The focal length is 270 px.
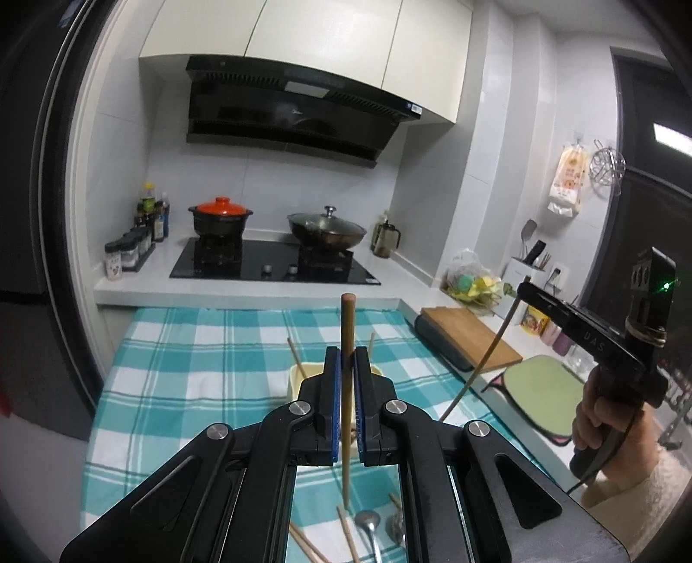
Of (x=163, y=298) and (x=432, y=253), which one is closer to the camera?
(x=163, y=298)

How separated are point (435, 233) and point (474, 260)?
206 millimetres

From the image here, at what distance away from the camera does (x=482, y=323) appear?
83.3 cm

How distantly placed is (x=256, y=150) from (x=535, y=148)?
47.97 inches

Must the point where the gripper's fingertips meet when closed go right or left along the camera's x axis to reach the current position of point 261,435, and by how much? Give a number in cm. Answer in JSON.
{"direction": "left", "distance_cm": 2.3}

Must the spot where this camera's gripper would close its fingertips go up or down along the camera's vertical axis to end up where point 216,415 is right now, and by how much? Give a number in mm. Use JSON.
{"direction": "down", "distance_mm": 202}

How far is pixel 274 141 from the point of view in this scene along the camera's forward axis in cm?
98.7

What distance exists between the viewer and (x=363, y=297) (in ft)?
2.90

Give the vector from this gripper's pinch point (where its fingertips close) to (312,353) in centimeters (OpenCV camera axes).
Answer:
(-7.7, 13.0, 52.0)

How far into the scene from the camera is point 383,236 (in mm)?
1350

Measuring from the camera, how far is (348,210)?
134.4cm

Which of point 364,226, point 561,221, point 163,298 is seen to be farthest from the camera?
point 364,226

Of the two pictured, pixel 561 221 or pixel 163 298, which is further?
pixel 561 221

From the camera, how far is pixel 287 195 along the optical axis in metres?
1.20

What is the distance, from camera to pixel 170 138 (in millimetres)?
864

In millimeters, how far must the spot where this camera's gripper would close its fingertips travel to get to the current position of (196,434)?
407

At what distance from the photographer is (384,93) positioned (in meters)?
0.79

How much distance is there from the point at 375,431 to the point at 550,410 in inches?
27.02

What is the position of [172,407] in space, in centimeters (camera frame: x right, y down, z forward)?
(-32.0, 22.5, 38.9)

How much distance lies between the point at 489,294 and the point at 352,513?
2.958 ft

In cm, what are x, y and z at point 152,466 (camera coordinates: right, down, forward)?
(-30.3, 28.3, 26.7)

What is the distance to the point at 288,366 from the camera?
1.915 ft

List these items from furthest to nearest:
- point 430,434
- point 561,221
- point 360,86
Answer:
1. point 561,221
2. point 360,86
3. point 430,434

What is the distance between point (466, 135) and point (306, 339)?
985 mm

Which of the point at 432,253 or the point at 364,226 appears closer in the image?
the point at 432,253

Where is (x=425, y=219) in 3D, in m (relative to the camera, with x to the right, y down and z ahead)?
(0.371, -0.304, 1.144)

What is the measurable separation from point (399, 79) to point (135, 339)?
1.19 m
